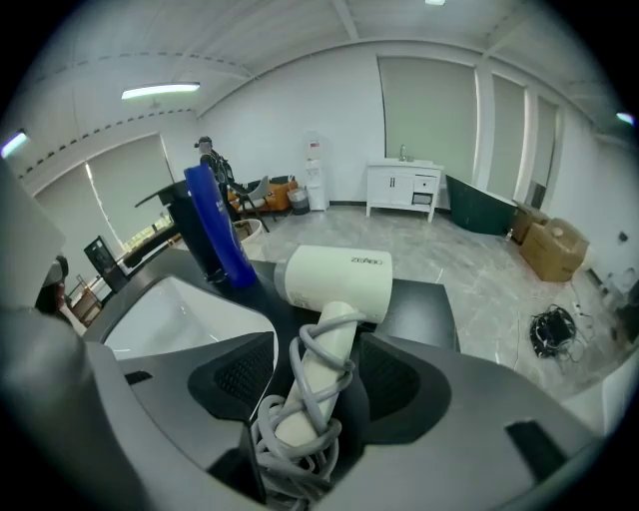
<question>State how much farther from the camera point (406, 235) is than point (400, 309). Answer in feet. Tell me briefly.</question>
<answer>Something like 4.7 ft.</answer>
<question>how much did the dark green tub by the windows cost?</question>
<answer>i can't tell its price from a photo.</answer>
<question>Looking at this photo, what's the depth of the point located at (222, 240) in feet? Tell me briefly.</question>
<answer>0.6 ft from the camera.</answer>
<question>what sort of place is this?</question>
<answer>it's a big indoor room with white walls, a grey tiled floor and large windows with the blinds down.</answer>
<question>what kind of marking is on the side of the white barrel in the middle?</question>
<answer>dark brand lettering</answer>
